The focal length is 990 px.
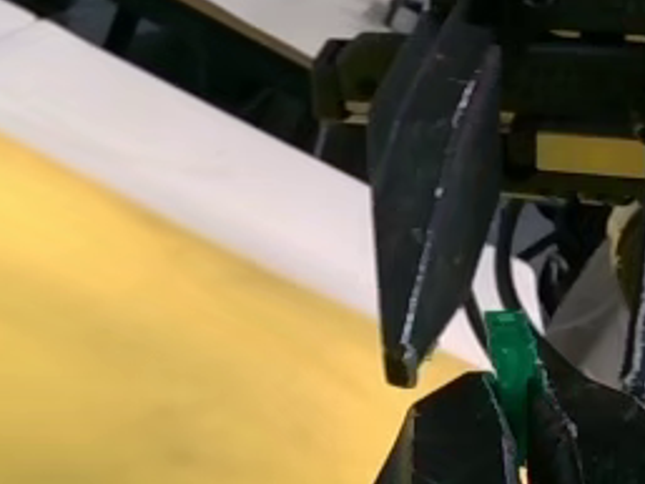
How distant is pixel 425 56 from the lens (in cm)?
14.4

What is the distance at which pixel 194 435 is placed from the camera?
1.085ft

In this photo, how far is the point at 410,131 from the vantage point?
133 mm

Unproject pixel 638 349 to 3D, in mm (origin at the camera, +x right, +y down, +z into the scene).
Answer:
(35, 12, 107)

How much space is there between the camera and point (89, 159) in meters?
0.524

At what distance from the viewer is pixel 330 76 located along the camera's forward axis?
0.170 m

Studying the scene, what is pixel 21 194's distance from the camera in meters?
0.436

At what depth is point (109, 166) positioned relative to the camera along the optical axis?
52.9cm

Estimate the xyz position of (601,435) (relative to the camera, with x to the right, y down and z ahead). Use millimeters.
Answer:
(22, 15, 75)

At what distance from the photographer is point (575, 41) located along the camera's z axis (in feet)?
0.511

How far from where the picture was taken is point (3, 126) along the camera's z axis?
0.517m

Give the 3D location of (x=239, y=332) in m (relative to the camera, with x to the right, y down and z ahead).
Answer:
(-0.035, 0.037, 0.409)

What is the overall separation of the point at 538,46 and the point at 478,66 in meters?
0.022
